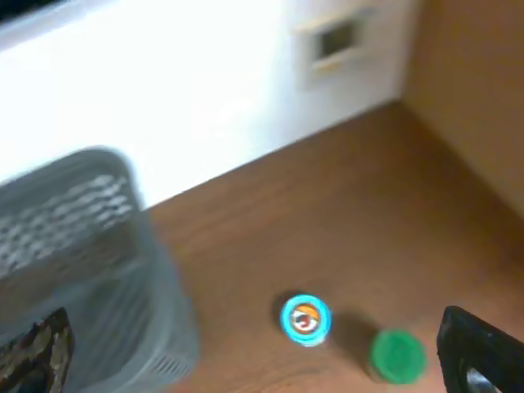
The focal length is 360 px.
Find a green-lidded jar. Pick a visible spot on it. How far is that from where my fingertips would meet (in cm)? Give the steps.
Where the fingertips would meet: pixel (257, 325), depth ≈ 9.5 cm
Green-lidded jar: pixel (397, 354), depth ≈ 45.2 cm
Ahead = object depth - fingertip depth = 45.2 - 9.5 = 35.7 cm
Right of the fingertips ≈ 18.0 cm
Down from the fingertips ≈ 16.9 cm
Straight-line distance = sqrt(ahead^2 + right^2 + down^2) = sqrt(35.7^2 + 18.0^2 + 16.9^2) = 43.4 cm
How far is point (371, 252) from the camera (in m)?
0.617
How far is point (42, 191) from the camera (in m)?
0.470
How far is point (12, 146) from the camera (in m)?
0.515
